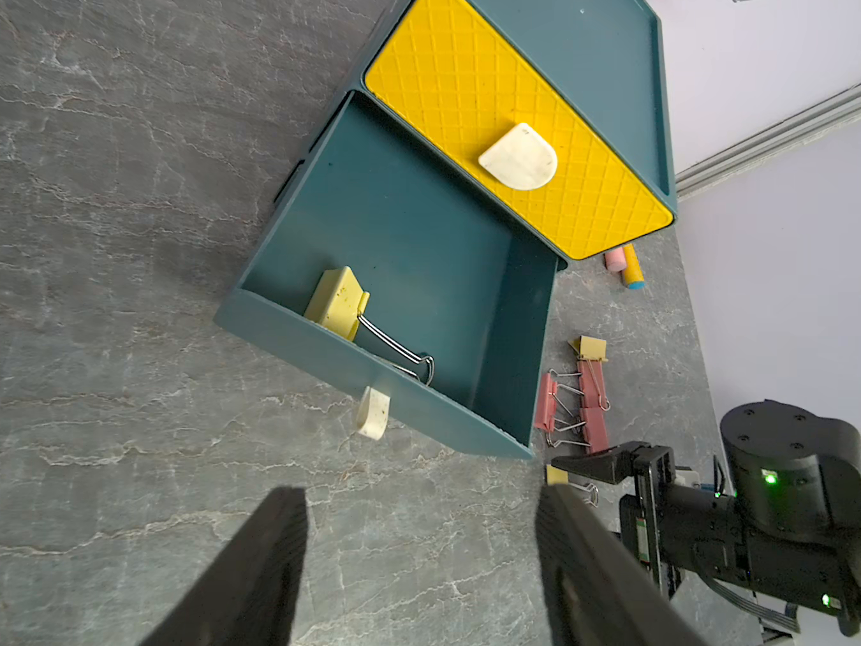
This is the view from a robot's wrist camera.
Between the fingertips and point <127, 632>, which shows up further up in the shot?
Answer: the fingertips
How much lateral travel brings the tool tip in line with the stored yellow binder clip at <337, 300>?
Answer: left 45 mm
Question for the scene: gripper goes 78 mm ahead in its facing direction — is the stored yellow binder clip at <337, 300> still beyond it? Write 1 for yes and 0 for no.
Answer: 1
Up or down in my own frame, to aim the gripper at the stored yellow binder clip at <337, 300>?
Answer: down
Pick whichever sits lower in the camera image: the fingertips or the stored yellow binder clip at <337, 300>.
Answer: the fingertips
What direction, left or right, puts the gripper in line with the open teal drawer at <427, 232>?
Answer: right
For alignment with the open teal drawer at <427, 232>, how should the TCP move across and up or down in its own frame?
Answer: right 10 mm, then down 39 mm
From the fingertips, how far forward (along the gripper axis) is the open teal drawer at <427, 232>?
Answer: 238 mm
